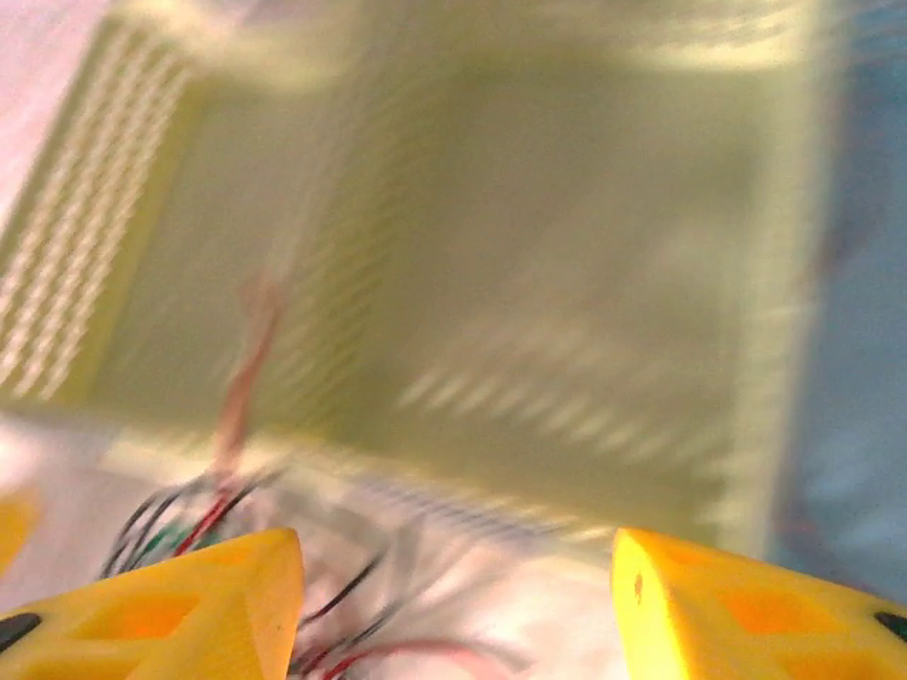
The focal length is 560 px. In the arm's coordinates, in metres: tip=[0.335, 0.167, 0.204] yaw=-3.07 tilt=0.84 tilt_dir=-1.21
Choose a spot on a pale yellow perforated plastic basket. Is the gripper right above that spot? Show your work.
Pale yellow perforated plastic basket: at (536, 213)
Where the gripper would land: (574, 548)
Error right in the picture ≈ -0.007 m
Error up in the picture ≈ 0.182 m
Picture right, in the arm's axes = (cos(yaw), sin(yaw)) = (cos(-3.07), sin(-3.07)) = (-0.997, -0.072)
Picture up, in the arm's axes = (-sin(yaw), cos(yaw)) = (0.072, -0.997)
Move = error right × picture right + error up × picture up = -0.007 × (-0.997, -0.072) + 0.182 × (0.072, -0.997) = (0.020, -0.181) m
New position = tip + move = (0.335, 0.167) + (0.020, -0.181) = (0.355, -0.014) m
Distance to move = √(0.020² + (-0.181)²) = 0.182 m
Lined up (within 0.02 m)? 0.182 ≥ 0.02, so no
